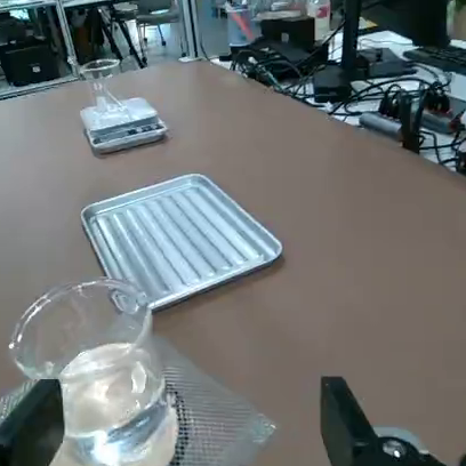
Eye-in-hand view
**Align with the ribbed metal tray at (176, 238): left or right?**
Left

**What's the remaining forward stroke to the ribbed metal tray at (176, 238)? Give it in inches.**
Around 16.5 inches

